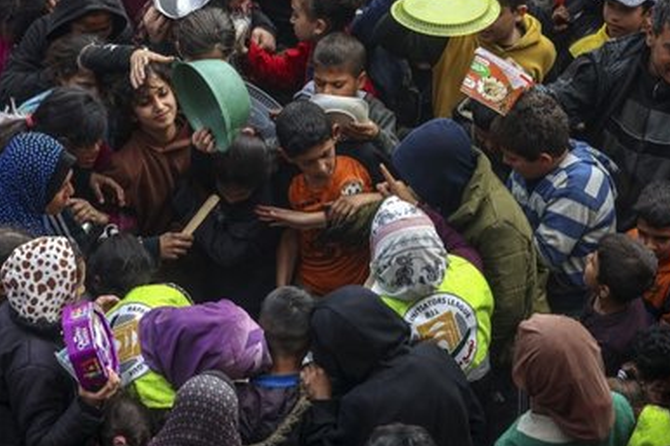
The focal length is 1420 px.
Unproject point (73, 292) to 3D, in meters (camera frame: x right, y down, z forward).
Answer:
(-0.73, 0.19, 3.93)

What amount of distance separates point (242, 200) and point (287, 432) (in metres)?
1.13

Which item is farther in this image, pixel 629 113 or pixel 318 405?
pixel 629 113

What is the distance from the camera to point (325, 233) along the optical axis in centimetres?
468

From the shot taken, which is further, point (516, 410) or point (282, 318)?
point (516, 410)

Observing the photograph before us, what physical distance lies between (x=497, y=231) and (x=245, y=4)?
1664 mm

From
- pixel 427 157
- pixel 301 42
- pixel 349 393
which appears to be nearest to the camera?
pixel 349 393

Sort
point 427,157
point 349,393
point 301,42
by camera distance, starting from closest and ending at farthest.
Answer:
point 349,393 < point 427,157 < point 301,42

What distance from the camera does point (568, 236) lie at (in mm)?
4665

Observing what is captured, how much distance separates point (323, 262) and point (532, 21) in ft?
4.73

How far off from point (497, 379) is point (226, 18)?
1589 millimetres

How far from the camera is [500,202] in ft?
14.8

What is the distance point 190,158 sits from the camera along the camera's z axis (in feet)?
16.1

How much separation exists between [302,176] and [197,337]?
109 cm

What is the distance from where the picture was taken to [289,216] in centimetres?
464

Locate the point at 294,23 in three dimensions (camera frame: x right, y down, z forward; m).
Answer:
(-0.16, -0.77, 5.45)

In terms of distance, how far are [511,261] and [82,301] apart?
1.37 m

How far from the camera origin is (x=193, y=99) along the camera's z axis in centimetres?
485

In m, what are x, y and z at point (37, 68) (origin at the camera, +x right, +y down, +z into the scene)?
(-1.11, -0.58, 5.21)

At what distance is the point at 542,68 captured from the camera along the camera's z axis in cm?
550

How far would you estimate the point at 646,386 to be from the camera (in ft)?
13.8

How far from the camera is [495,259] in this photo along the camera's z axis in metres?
4.47

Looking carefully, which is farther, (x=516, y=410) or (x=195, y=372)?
(x=516, y=410)
